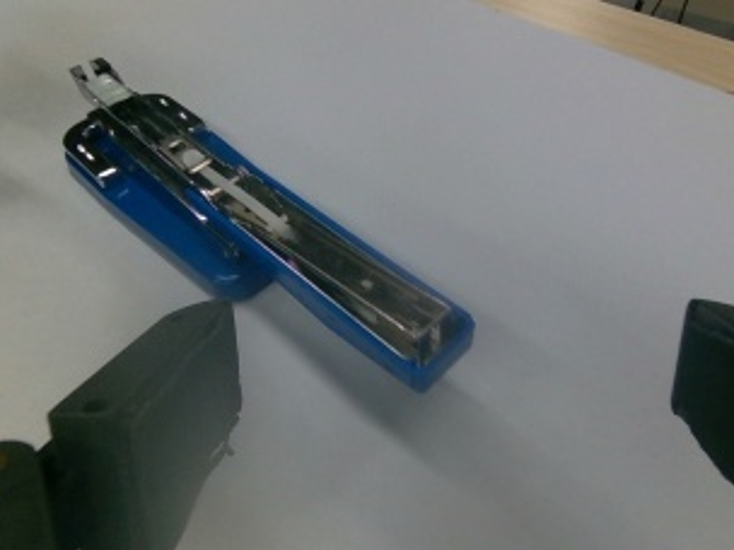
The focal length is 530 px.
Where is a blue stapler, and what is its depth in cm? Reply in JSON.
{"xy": [242, 235], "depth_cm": 17.4}
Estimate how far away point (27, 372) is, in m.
0.177
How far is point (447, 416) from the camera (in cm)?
16.4
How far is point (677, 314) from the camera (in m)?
0.185
